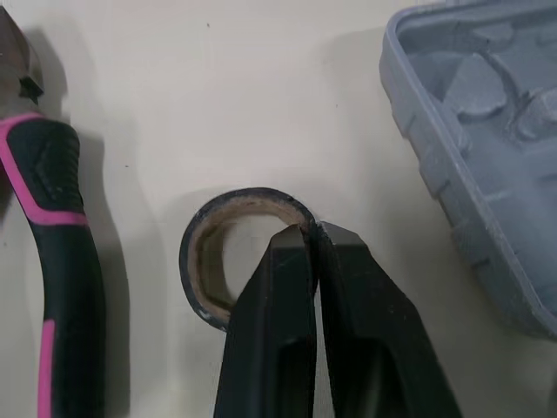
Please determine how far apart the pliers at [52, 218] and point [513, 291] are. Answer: About 13.0 cm apart.
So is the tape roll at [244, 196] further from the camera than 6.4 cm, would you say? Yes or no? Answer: Yes
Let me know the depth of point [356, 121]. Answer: It's 12.8 cm away.
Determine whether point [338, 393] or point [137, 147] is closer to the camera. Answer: Point [338, 393] is nearer the lens.
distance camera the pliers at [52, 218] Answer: The depth is 9.8 cm.
